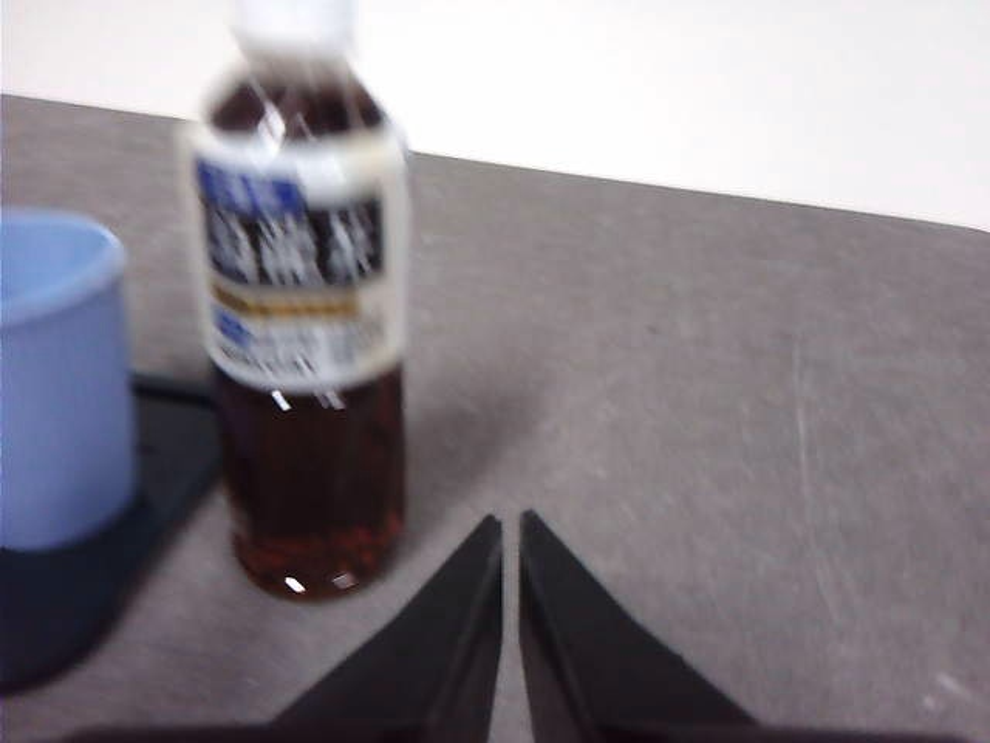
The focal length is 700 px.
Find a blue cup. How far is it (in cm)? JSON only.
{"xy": [54, 380], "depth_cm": 22.2}
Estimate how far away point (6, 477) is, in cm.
23.4
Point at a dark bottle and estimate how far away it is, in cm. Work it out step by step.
Pixel: (305, 310)
Endpoints: (200, 310), (408, 287)
Size in the image = √((408 − 200)² + (310 − 287)²) = 209 px
Real size ≈ 6.0 cm
Distance = focal length × real size ÷ size in the image = 700 × 6.0 ÷ 209 = 20.1 cm
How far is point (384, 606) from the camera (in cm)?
26.3
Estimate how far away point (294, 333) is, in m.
0.196
